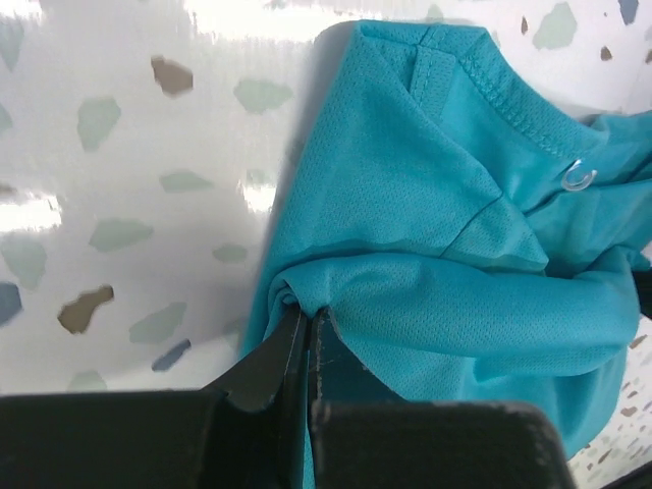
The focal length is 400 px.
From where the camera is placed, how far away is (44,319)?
4.66 inches

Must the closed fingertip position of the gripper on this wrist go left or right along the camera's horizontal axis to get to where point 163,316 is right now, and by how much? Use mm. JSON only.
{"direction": "left", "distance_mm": 49}

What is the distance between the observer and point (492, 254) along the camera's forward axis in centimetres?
16.5

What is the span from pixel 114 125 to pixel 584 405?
24.3 cm

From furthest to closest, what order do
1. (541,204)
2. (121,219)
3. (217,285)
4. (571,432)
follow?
(571,432)
(541,204)
(217,285)
(121,219)

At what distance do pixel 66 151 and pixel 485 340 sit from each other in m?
0.149

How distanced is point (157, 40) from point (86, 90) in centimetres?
2.2

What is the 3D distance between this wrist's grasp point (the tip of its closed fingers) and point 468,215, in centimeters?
7.3

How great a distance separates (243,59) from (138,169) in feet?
0.140

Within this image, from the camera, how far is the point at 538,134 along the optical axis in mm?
152

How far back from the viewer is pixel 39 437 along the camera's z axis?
0.031 meters

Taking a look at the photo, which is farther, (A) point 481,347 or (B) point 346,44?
(A) point 481,347

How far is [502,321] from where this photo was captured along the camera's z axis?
0.151 meters

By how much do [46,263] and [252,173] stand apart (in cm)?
6.4

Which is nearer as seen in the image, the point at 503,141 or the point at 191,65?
the point at 191,65

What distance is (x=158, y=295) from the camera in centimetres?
13.0

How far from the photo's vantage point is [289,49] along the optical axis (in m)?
0.113

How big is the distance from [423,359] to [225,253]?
93mm

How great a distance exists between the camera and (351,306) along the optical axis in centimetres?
14.4

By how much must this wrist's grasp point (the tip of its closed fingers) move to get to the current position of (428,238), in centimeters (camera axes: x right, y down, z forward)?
(4.6, -2.8, 0.9)

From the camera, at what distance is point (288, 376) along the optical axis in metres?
0.082

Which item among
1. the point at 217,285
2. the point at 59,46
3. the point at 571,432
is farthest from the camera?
the point at 571,432

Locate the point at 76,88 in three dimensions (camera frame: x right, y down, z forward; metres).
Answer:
(-0.064, -0.040, 0.098)

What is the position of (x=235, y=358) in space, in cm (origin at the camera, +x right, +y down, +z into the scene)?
(-3.8, 4.3, 15.4)

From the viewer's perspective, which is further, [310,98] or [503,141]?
[503,141]

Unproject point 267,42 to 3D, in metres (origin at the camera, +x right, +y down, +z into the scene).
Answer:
(-0.018, -0.058, 0.110)

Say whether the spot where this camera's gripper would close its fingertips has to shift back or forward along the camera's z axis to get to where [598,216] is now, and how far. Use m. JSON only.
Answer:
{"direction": "forward", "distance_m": 0.040}
